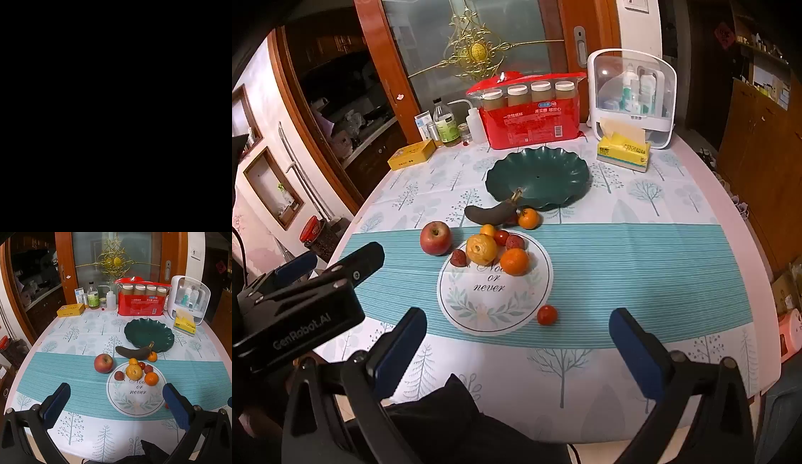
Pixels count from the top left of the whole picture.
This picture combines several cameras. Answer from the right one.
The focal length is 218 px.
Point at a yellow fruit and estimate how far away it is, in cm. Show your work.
Position in the image: (481, 249)
Edges: (465, 247), (498, 252)
Size in pixels = √((498 − 465)² + (252 − 247)²) = 33 px
Real size ≈ 5.5 cm
Depth = focal length × real size / size in pixels = 218 × 5.5 / 33 = 36.3 cm
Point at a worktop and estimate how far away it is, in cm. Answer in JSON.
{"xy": [642, 250], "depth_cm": 34.4}
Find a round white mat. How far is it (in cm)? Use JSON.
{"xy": [494, 307], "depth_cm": 33.3}
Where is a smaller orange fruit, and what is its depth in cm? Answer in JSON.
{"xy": [487, 229], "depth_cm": 39.9}
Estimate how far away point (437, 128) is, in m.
0.687
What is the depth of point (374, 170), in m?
1.394
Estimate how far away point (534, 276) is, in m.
0.355
